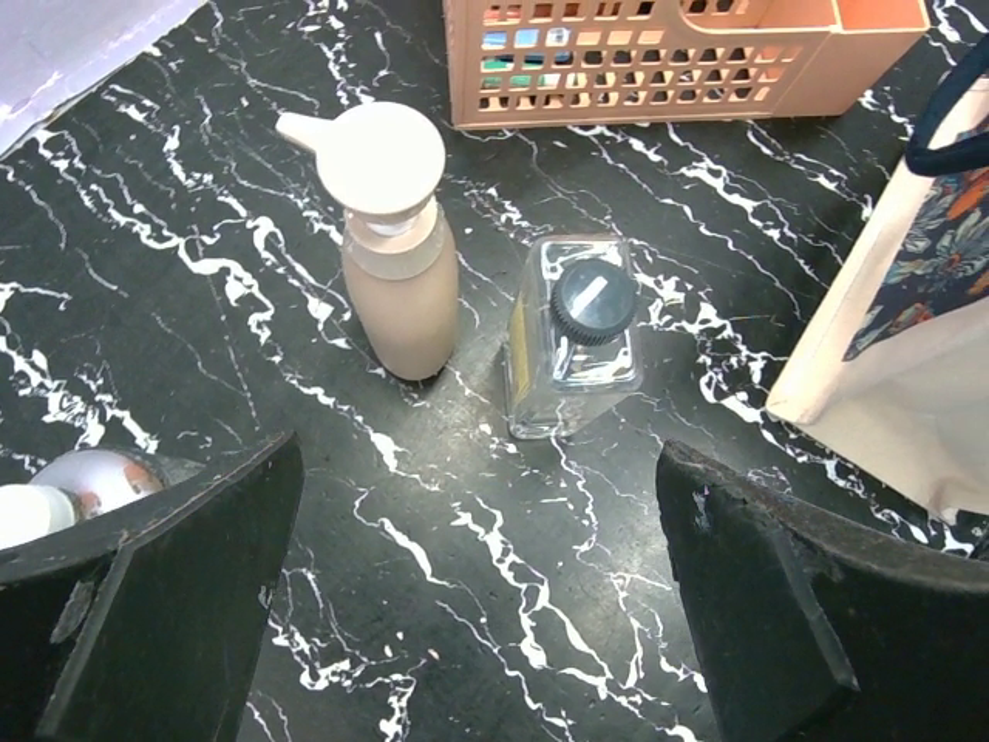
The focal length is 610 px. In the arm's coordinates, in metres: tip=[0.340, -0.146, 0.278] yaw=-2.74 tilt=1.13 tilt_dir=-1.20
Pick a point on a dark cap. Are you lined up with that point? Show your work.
Dark cap: at (595, 297)
Going straight down, the gripper lands at: (451, 502)
Error right in the picture ≈ 0.053 m
Error up in the picture ≈ 0.074 m
Picture right, in the arm's axes = (cos(yaw), sin(yaw)) = (cos(-2.74), sin(-2.74)) = (-0.920, -0.391)
Picture up, in the arm's axes = (-sin(yaw), cos(yaw)) = (0.391, -0.920)
Move = error right × picture right + error up × picture up = 0.053 × (-0.920, -0.391) + 0.074 × (0.391, -0.920) = (-0.020, -0.089) m
Goal = tip + move = (0.340, -0.146) + (-0.020, -0.089) = (0.320, -0.235) m
Distance to move = √((-0.020)² + (-0.089)²) = 0.091 m
Lined up (within 0.02 m)? 0.091 ≥ 0.02, so no
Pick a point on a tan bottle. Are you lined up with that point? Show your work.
Tan bottle: at (379, 153)
Going straight down, the gripper lands at: (451, 502)
Error right in the picture ≈ -0.034 m
Error up in the picture ≈ 0.119 m
Picture right, in the arm's axes = (cos(yaw), sin(yaw)) = (cos(-2.74), sin(-2.74)) = (-0.920, -0.391)
Picture up, in the arm's axes = (-sin(yaw), cos(yaw)) = (0.391, -0.920)
Move = error right × picture right + error up × picture up = -0.034 × (-0.920, -0.391) + 0.119 × (0.391, -0.920) = (0.078, -0.096) m
Goal = tip + move = (0.340, -0.146) + (0.078, -0.096) = (0.418, -0.242) m
Distance to move = √(0.078² + (-0.096)²) = 0.124 m
Lined up (within 0.02 m)? 0.124 ≥ 0.02, so no
